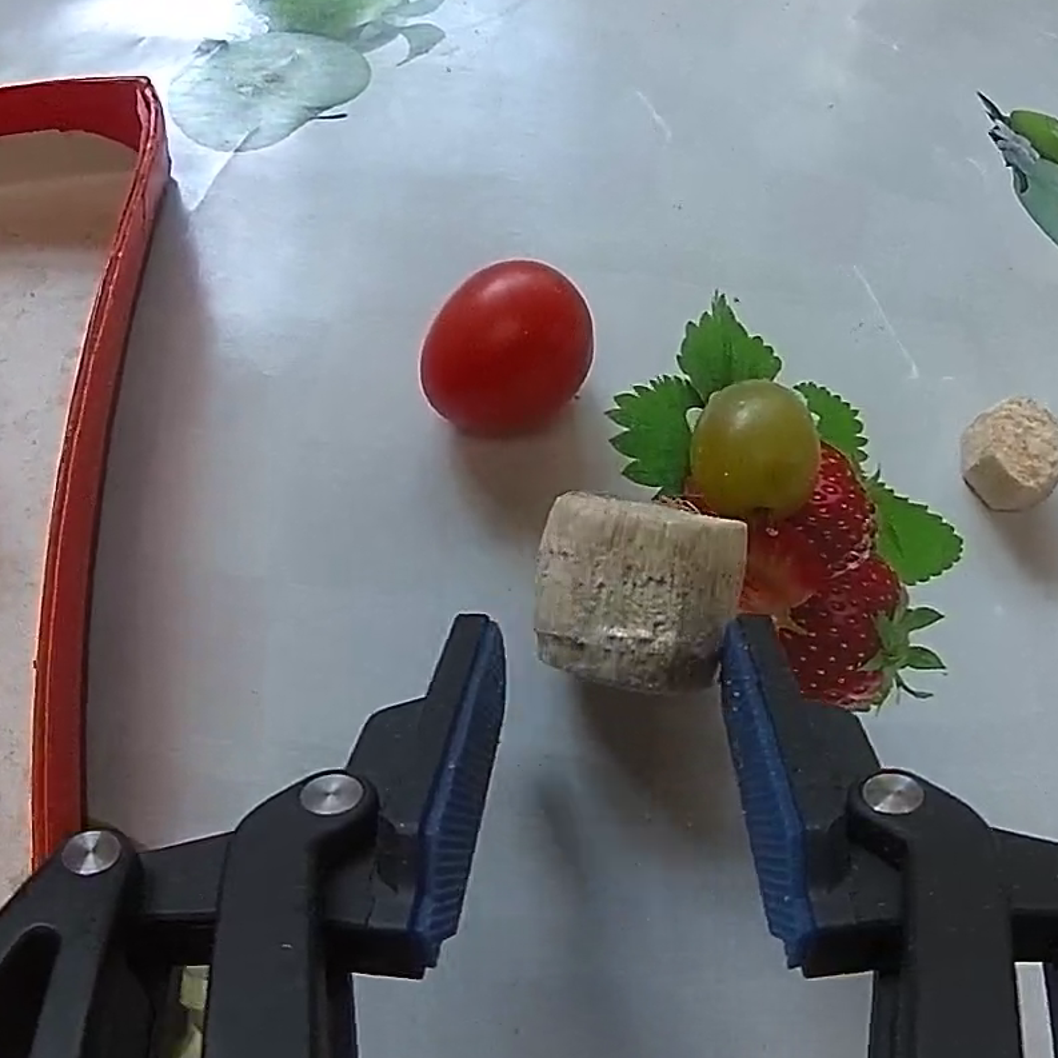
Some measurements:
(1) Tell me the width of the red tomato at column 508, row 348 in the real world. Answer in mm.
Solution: about 35 mm
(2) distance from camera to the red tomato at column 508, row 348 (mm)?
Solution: about 147 mm
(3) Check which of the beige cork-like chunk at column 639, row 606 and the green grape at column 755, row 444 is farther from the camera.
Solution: the green grape
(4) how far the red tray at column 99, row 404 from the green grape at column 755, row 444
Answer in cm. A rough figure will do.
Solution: about 12 cm
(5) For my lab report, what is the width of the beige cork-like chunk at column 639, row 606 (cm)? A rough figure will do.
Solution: about 3 cm
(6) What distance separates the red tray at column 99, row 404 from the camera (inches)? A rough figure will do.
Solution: about 5 in
